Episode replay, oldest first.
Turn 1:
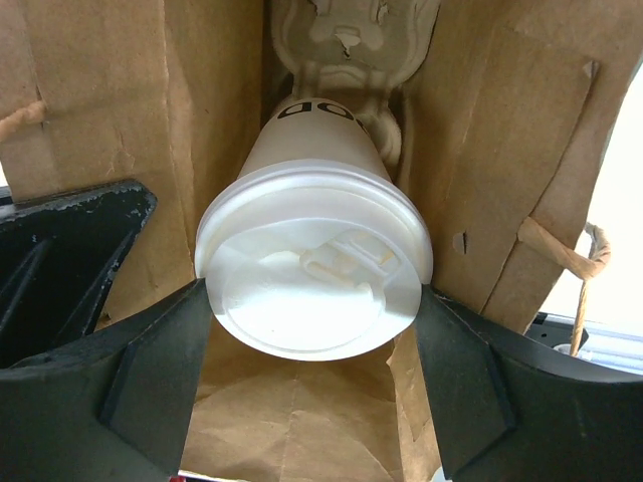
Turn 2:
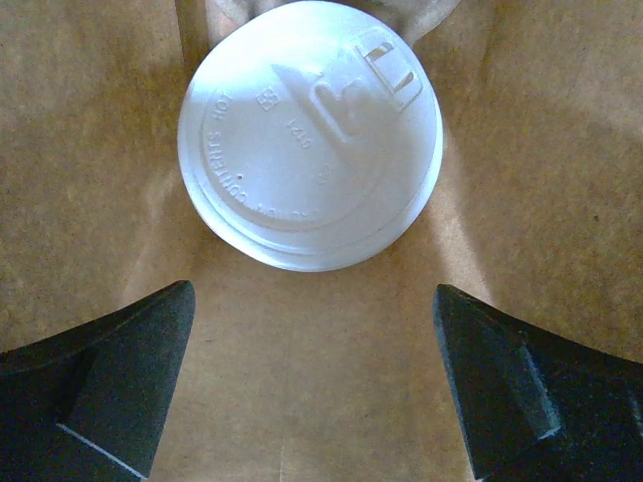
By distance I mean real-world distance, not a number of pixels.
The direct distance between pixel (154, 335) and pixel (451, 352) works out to 92 millimeters.
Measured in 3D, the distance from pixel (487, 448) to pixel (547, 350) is 37 millimeters.
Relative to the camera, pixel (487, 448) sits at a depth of 101 millimeters.
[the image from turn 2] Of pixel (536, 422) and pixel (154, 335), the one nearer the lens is pixel (536, 422).
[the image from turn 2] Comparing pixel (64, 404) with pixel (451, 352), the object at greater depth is pixel (451, 352).
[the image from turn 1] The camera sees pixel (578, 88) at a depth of 90 millimeters.
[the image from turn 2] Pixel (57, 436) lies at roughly 71 millimeters from the camera.
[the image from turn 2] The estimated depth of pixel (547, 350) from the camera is 82 millimeters.
